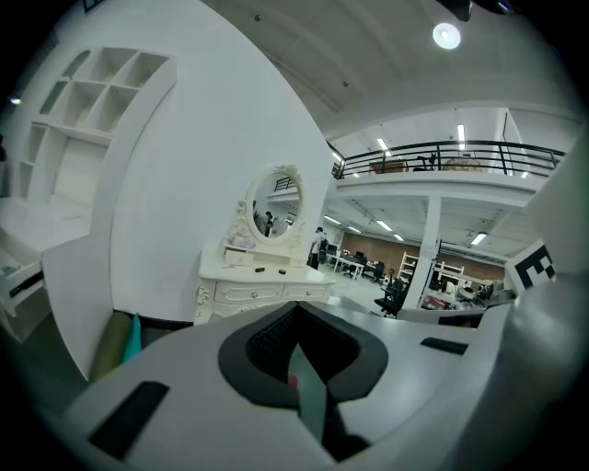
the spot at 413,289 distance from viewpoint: 1.87 m
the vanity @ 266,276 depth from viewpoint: 0.78 m
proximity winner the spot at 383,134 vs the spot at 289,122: the spot at 289,122
